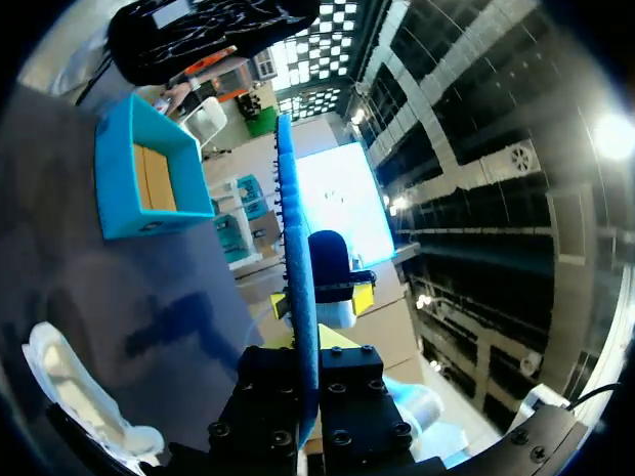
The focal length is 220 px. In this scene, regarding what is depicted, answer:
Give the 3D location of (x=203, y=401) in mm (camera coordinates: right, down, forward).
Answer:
(-294, 423, 381)

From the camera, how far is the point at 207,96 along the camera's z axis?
2265 millimetres

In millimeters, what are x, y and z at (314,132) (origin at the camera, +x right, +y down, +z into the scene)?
(-28, -1313, 2472)

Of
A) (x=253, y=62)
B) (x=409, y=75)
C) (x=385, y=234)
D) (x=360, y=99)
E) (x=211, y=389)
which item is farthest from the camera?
(x=360, y=99)

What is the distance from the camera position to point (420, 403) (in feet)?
1.062

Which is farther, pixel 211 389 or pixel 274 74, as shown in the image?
pixel 274 74

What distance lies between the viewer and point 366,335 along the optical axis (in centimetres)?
212.0

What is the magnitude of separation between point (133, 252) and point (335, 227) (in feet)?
4.991

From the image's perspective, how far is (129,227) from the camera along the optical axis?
0.315 meters

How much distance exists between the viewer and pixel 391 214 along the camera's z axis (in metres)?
7.294

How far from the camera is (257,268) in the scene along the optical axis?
2214mm

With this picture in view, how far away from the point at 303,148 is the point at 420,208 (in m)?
4.854

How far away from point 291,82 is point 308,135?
5237mm

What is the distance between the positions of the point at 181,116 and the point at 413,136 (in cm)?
553.0

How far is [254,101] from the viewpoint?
6.046 m

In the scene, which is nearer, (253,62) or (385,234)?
(385,234)

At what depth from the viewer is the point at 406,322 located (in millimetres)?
2135

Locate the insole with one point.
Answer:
(296, 247)
